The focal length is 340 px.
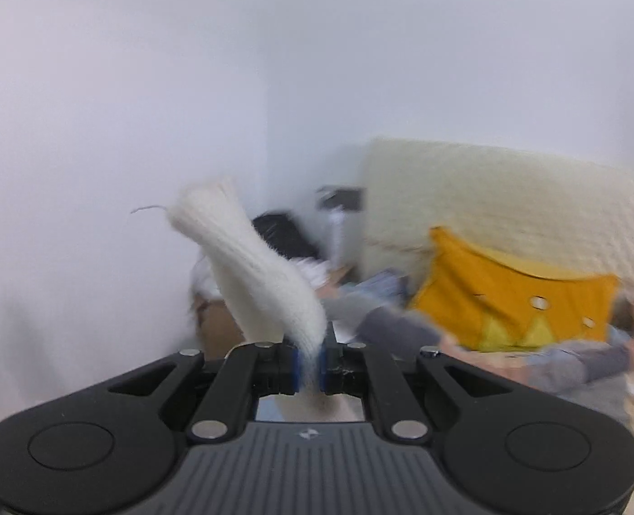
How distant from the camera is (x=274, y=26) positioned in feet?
3.929

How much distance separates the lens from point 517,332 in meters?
0.773

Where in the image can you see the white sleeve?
(265, 278)

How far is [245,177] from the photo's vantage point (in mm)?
1331

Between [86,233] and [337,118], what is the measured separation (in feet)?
3.202

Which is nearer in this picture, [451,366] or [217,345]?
[451,366]

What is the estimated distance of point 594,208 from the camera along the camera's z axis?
83.5 centimetres

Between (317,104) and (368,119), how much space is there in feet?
0.723

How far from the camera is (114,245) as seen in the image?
2.631 ft

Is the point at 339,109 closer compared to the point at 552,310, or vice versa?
the point at 552,310

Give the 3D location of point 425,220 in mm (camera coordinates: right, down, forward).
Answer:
(363, -123, 1096)

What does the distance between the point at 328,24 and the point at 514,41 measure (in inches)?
28.38

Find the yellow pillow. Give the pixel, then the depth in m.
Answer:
[515,300], 0.838 m

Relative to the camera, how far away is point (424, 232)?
1.101 meters

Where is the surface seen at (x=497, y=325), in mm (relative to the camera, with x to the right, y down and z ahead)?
(484, 184, 808)

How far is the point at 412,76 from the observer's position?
1.071 meters

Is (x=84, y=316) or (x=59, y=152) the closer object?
(x=59, y=152)

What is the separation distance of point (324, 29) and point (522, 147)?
87.6 cm

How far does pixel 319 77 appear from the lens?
121.7cm
